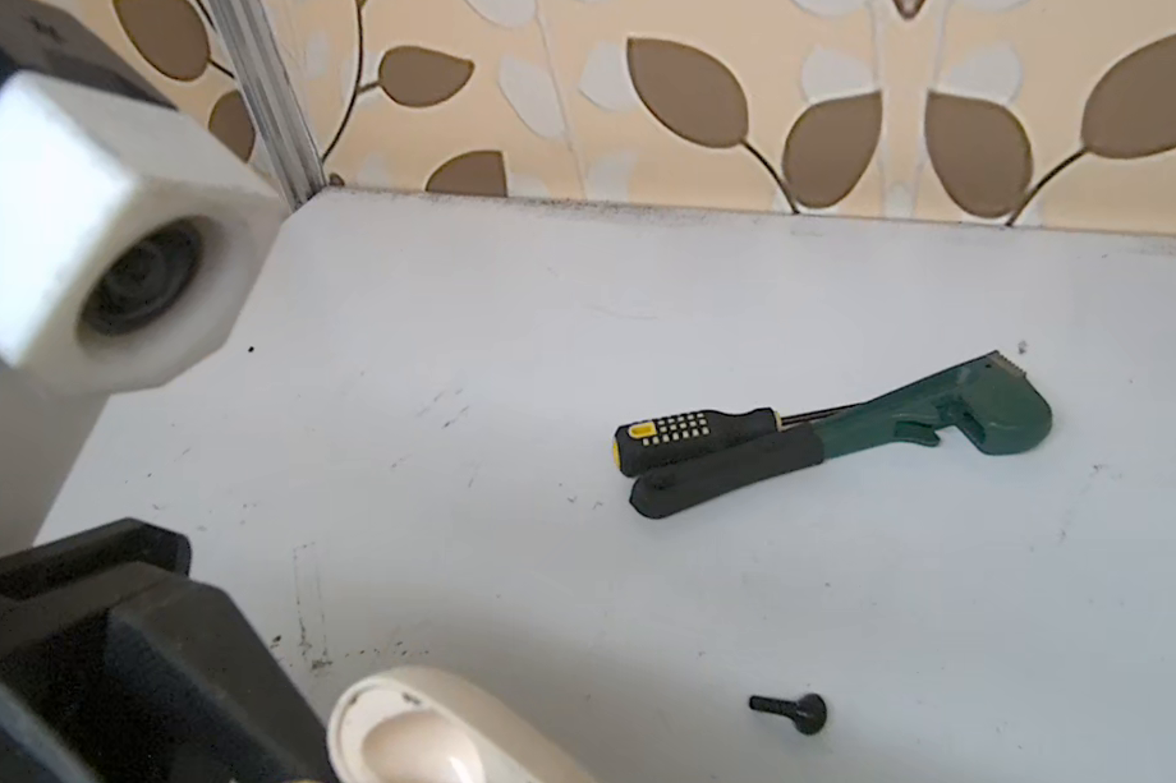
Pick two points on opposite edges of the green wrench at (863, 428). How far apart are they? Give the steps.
Physical size: about 20.9 cm
Edges: (649, 468), (1042, 396)
Apparent size = sqrt((1042 - 649)^2 + (468 - 396)^2) = 400 px
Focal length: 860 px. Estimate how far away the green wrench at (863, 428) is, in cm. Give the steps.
Depth = focal length * physical size / apparent size = 860 * 20.9 / 400 = 44.9 cm
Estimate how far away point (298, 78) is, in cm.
84.4
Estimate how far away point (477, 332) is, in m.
0.626
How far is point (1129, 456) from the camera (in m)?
0.442
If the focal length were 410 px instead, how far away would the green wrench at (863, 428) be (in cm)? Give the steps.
Depth = focal length * physical size / apparent size = 410 * 20.9 / 400 = 21.4 cm
